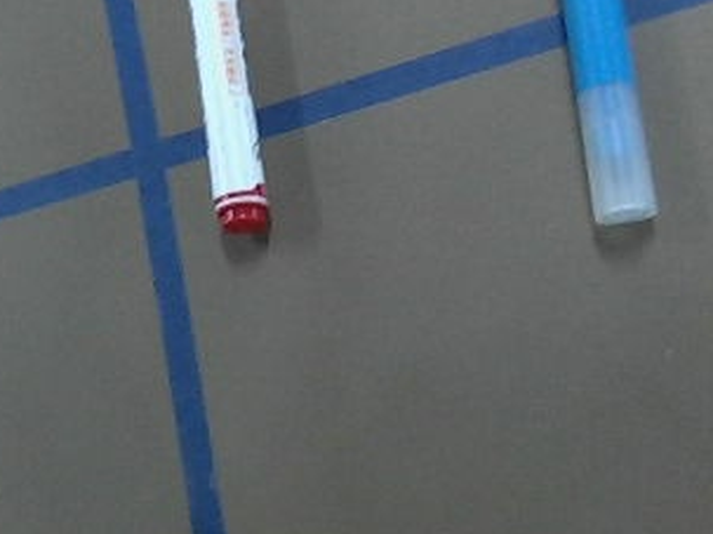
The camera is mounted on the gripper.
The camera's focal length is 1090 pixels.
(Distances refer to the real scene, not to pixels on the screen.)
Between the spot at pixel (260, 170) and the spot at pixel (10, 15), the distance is 11.4 cm.
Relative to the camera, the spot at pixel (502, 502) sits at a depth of 28.7 cm.
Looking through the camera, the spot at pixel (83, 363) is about 32.9 cm away.
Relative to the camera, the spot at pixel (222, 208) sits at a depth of 31.3 cm.
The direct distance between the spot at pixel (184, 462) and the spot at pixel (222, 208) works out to 7.5 cm.
